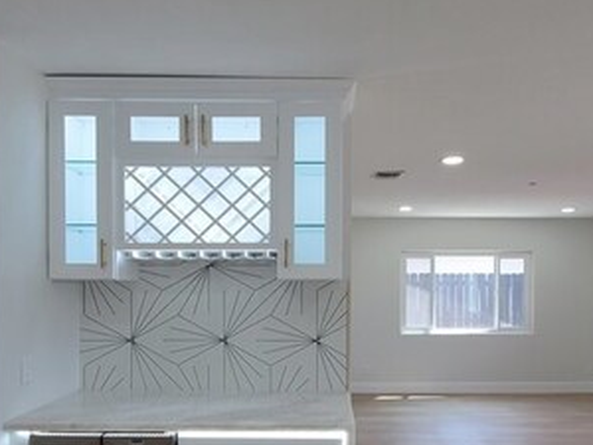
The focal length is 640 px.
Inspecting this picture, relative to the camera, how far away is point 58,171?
9.97 feet

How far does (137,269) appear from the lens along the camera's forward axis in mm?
3281

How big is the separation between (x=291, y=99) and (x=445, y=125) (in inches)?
44.4

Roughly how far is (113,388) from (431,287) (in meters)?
6.06

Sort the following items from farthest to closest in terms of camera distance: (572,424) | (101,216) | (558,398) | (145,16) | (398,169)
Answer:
(558,398) → (572,424) → (398,169) → (101,216) → (145,16)

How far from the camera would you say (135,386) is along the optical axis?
3.29m

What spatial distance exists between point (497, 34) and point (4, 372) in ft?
7.76

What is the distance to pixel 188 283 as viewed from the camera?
3.32 metres

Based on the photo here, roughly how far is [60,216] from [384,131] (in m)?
1.90

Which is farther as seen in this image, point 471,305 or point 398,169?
point 471,305

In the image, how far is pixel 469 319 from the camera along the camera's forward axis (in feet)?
28.3

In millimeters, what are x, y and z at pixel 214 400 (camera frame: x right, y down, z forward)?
(-398, 872, 3058)

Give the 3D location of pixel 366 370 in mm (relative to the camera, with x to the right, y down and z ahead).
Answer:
(958, 2021, 8457)

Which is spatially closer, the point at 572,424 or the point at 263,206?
the point at 263,206

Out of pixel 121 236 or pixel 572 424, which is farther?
pixel 572 424

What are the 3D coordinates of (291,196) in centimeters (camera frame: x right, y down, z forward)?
(-2, -11, 298)

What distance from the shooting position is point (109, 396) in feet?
10.3

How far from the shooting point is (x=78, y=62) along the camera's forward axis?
286 centimetres

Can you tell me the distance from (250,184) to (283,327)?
2.53 ft

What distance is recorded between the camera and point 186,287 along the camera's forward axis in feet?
10.9

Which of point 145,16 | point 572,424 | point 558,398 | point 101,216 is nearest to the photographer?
point 145,16

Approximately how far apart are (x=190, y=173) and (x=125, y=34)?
2.37ft

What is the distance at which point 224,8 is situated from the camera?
2.28 metres
